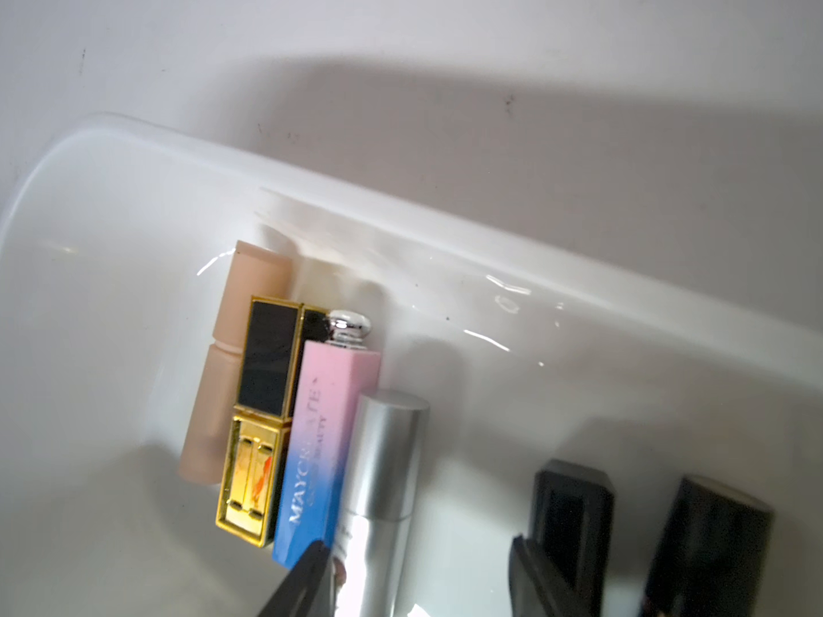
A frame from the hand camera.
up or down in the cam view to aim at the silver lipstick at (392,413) up
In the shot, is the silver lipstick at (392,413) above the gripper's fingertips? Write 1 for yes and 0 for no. 1
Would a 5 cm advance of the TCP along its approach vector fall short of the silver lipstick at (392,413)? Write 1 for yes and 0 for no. 0
